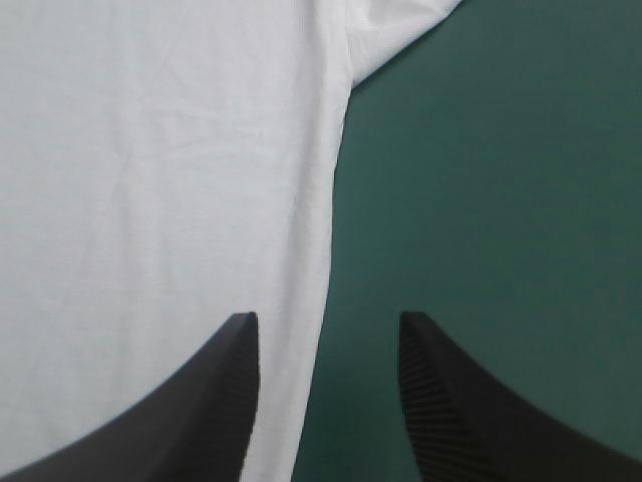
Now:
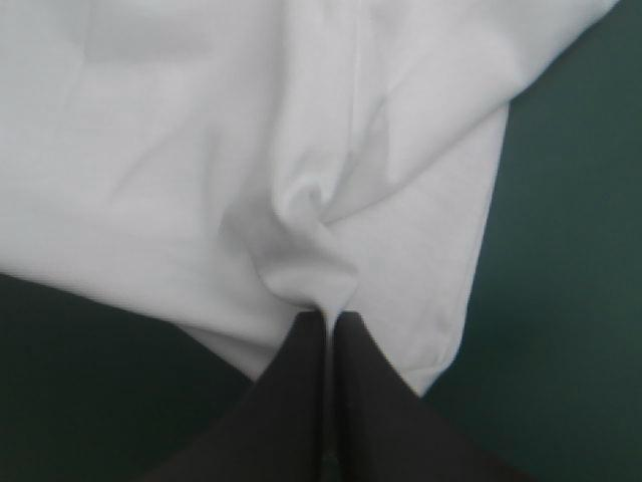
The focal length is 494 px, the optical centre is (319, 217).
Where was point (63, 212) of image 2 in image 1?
out of view
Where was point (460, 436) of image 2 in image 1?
on the gripper
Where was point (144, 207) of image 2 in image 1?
out of view
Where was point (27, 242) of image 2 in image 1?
out of view
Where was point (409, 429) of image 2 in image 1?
on the gripper
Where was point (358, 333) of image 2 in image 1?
on the gripper
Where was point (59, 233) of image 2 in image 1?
out of view
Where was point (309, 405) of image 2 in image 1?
on the gripper
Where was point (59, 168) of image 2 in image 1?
out of view
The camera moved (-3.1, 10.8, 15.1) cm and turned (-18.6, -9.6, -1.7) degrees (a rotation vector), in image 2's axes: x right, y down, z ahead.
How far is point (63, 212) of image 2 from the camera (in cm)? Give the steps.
In image 1: out of view, so can't triangulate
Depth ≈ 14.1 cm
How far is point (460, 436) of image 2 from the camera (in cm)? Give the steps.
In image 1: it moves with the camera, so can't triangulate
Depth ≈ 7.0 cm
